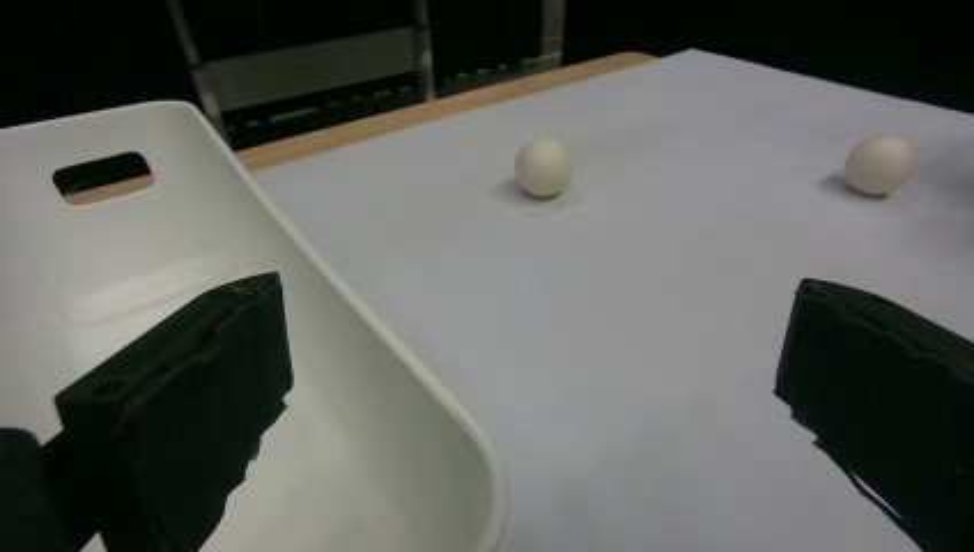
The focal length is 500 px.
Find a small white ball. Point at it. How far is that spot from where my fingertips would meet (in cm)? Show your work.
Where the fingertips would meet: pixel (529, 309), depth ≈ 11.4 cm
Small white ball: pixel (543, 166), depth ≈ 34.0 cm
Ahead = object depth - fingertip depth = 34.0 - 11.4 = 22.6 cm
Right of the fingertips ≈ 2.9 cm
Down from the fingertips ≈ -8.2 cm
Straight-line distance = sqrt(ahead^2 + right^2 + down^2) = sqrt(22.6^2 + 2.9^2 + (-8.2)^2) = 24.2 cm
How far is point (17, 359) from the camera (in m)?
0.219
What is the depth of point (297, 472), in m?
0.194
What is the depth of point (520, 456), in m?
0.201
